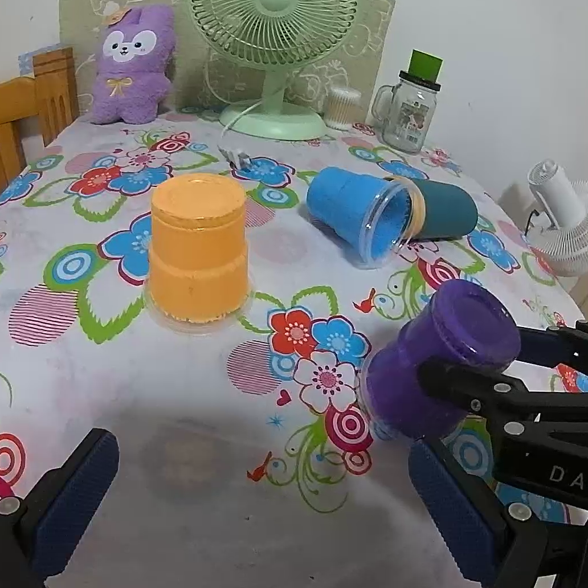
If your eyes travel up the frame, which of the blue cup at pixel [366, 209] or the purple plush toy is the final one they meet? the purple plush toy
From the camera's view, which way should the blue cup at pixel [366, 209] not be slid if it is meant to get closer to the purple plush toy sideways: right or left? right
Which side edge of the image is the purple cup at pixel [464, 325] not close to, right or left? left
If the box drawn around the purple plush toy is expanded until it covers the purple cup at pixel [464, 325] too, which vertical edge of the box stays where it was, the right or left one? left
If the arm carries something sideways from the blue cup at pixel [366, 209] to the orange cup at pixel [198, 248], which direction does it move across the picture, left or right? left
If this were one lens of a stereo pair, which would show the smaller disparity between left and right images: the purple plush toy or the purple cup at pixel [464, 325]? the purple plush toy
